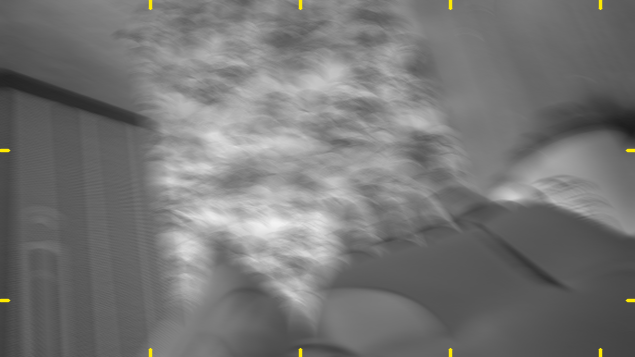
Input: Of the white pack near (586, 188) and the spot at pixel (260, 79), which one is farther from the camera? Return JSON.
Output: {"result": "spot at pixel (260, 79)"}
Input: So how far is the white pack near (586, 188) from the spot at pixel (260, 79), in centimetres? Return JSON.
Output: {"result_cm": 70.5}
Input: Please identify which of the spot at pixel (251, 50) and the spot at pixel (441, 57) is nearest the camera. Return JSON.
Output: {"result": "spot at pixel (441, 57)"}
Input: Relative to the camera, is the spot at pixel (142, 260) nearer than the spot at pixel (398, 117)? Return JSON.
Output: {"result": false}
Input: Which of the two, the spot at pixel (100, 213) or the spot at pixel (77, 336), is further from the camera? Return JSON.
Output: {"result": "spot at pixel (100, 213)"}
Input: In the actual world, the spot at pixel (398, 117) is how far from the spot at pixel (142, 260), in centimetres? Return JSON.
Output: {"result_cm": 144.3}
